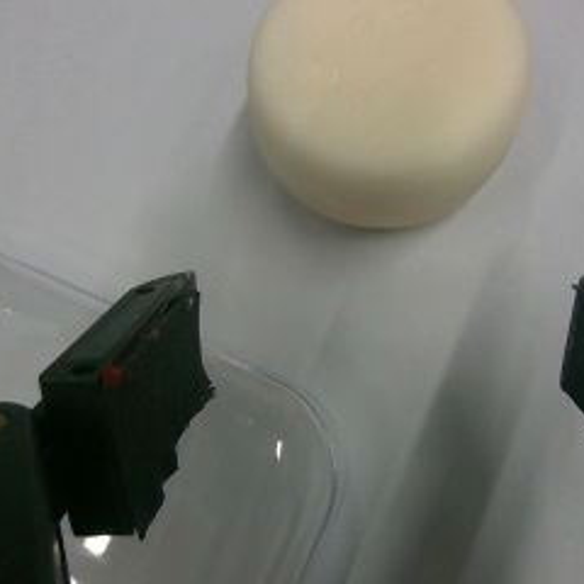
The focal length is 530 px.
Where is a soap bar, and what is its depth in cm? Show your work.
Pixel: (390, 79)
Opposite edges: (251, 114), (519, 114)
Size in pixels = 519 - 251 = 268 px
True size ≈ 5.9 cm
Depth = focal length × true size / size in pixels = 530 × 5.9 / 268 = 11.7 cm
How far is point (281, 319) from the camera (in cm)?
13.9
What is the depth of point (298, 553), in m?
0.127
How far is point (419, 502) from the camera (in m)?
0.126
